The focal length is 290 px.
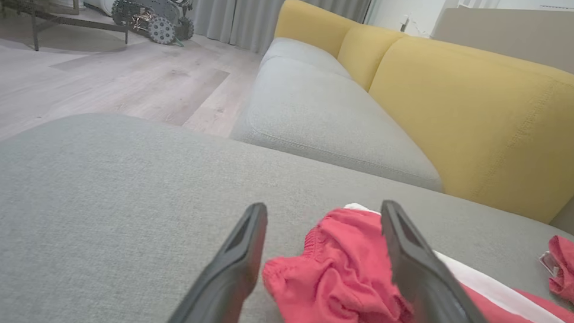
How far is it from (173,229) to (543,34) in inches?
53.10

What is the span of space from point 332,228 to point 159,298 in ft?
0.470

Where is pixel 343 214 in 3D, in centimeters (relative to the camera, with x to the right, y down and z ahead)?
(5.1, 4.8, 25.5)

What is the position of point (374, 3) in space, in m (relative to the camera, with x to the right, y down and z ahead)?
(0.931, -1.671, 3.097)

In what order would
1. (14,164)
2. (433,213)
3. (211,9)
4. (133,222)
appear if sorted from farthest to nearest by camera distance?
(211,9) → (433,213) → (14,164) → (133,222)

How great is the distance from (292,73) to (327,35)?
1694 millimetres

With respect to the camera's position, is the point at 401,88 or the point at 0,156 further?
the point at 401,88

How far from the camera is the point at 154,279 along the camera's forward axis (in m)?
0.232

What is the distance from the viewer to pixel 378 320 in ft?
0.609

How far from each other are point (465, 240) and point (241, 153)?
358 millimetres

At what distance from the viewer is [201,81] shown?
2.011 meters

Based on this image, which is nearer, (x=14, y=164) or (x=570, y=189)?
(x=14, y=164)

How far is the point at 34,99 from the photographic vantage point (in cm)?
123.4

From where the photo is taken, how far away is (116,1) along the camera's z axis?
261.6cm

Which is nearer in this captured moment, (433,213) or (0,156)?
(0,156)

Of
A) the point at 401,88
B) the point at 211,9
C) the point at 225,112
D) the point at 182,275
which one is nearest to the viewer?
the point at 182,275

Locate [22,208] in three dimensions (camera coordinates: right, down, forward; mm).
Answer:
(-231, 42, 269)

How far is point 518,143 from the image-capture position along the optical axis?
64.2cm

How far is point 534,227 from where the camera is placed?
0.517 m

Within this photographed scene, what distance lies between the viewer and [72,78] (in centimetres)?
149.2

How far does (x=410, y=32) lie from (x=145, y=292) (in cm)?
233.8

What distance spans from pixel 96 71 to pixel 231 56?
1527mm

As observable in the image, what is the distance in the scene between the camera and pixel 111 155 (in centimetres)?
37.5
